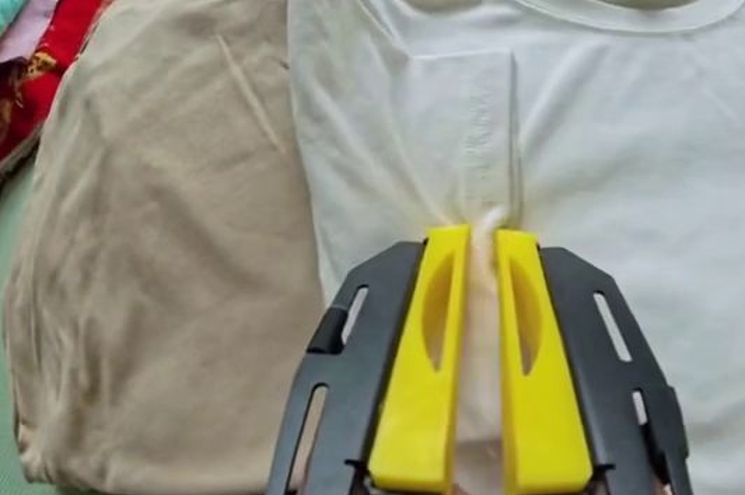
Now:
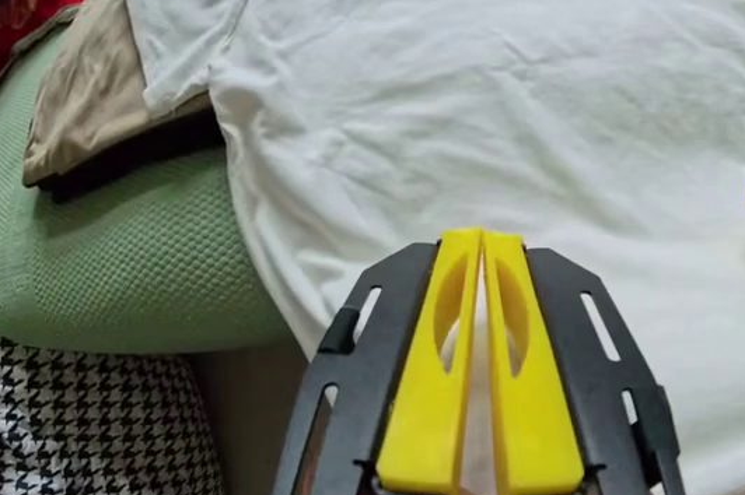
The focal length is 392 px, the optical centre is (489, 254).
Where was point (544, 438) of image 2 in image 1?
moved
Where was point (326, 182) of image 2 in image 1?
out of view
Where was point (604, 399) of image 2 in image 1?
on the gripper
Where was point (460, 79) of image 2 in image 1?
out of view
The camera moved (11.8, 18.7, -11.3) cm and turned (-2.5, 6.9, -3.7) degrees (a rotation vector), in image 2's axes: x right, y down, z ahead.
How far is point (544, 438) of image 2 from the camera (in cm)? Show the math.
Match in image 1: it moved, so can't triangulate
Estimated depth ~ 6.9 cm
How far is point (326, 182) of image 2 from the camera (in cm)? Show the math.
Match in image 1: out of view, so can't triangulate
Estimated depth ~ 24.9 cm
